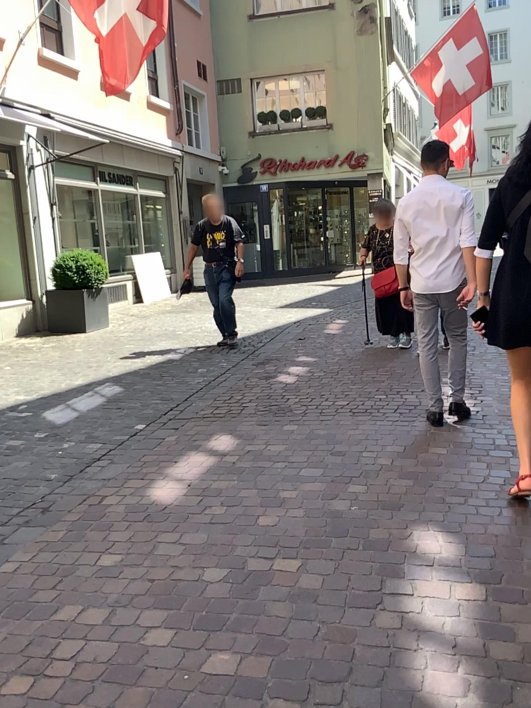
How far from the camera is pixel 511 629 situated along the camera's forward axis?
2348 mm

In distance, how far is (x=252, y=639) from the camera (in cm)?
235

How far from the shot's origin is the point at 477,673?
2.13 meters

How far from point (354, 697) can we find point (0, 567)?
1.64 metres

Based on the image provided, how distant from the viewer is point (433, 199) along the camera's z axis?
4.41 metres

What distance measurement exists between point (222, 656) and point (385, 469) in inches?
71.3

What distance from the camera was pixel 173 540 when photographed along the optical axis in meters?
3.13

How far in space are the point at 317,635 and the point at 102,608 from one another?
2.59ft

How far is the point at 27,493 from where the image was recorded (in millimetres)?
3875

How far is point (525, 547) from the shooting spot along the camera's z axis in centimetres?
290

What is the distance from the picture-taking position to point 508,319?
9.92 feet

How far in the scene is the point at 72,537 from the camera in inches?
128

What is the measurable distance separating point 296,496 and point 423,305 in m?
1.66

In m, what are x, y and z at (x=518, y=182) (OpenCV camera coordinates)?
(1.02, -0.69, 2.91)

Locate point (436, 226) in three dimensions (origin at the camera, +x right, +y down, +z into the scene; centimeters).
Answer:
(104, -77, 441)

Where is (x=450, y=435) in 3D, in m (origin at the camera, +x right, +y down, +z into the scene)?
(1.11, 0.49, 4.40)

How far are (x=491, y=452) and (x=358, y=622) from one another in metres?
1.94
